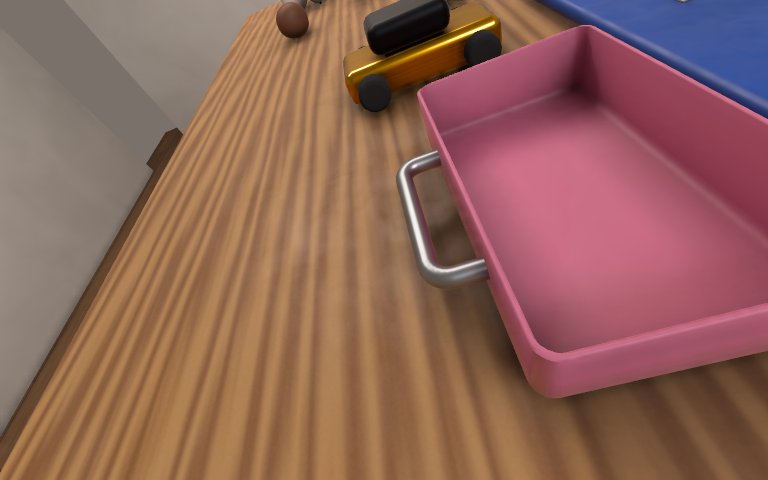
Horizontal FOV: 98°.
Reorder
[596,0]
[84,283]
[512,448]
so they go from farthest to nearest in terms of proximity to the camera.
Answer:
[84,283] → [596,0] → [512,448]

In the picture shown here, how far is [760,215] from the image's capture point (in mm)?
156

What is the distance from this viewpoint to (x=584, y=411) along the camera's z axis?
14.7 cm

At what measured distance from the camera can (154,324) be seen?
27.2 centimetres

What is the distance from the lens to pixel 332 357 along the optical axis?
7.97 inches

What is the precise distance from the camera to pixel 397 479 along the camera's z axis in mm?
153

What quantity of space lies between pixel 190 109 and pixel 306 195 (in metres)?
2.19

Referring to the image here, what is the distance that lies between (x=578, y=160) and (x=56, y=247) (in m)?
2.27

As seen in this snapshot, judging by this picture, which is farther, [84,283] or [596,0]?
[84,283]

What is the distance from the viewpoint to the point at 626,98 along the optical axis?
22.0 centimetres

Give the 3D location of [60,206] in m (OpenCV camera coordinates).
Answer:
(-1.686, -0.175, 1.737)

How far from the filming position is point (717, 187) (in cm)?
17.4

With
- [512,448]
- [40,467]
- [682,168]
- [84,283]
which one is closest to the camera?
[512,448]

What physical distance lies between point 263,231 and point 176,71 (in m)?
2.12

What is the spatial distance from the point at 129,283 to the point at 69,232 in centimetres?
199.4

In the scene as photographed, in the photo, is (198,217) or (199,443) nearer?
(199,443)

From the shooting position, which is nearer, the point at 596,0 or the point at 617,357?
the point at 617,357

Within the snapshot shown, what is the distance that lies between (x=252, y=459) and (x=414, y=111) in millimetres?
322

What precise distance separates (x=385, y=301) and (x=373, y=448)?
0.267 feet

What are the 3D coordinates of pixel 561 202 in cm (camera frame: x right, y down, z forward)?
(11.0, -2.3, 20.6)

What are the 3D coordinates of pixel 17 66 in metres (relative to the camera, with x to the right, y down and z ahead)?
(-1.921, -0.910, 1.747)

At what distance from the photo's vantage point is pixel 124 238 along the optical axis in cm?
193.5

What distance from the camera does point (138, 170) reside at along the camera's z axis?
230.0 centimetres
